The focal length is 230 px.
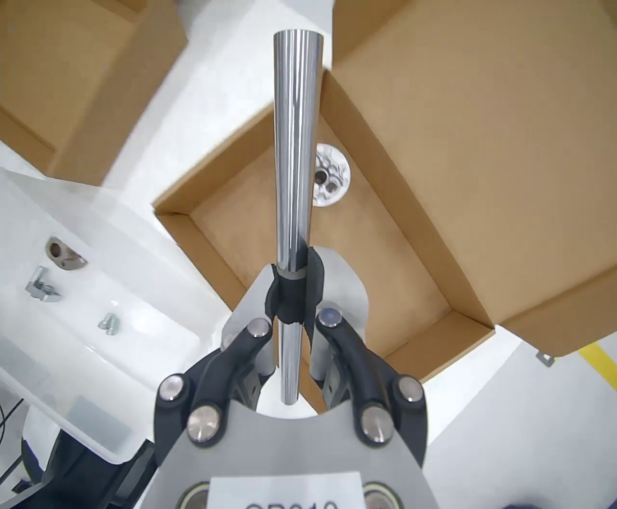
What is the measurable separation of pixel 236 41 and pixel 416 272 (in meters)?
0.370

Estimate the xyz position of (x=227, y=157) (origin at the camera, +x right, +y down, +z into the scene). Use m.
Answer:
(-0.076, -0.095, 0.231)

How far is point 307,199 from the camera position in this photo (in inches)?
4.29

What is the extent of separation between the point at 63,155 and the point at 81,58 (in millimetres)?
176

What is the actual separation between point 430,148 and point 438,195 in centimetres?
4.6

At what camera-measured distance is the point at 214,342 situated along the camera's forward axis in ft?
1.034

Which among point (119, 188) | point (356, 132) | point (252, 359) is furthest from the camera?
point (119, 188)

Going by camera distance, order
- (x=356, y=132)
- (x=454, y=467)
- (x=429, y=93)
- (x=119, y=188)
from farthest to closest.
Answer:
(x=454, y=467) → (x=119, y=188) → (x=356, y=132) → (x=429, y=93)

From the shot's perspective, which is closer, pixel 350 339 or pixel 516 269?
pixel 350 339

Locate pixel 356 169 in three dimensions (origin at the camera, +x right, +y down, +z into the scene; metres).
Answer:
(0.065, -0.100, 0.279)

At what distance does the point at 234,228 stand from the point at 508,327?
1.077 feet

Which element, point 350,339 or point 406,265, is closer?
point 350,339

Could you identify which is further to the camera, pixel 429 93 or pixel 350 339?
pixel 429 93

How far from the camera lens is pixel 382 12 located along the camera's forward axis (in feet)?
0.536

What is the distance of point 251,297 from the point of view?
0.340 feet

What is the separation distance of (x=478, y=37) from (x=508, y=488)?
1.953 m

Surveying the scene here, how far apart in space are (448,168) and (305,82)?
188 mm

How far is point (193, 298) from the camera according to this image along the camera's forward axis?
307 millimetres

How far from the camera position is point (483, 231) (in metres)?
0.219

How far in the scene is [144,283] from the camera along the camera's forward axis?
30.4cm

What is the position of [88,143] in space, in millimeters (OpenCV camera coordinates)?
(-222, -114, 225)

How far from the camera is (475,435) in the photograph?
0.996m

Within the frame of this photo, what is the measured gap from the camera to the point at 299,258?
0.121m
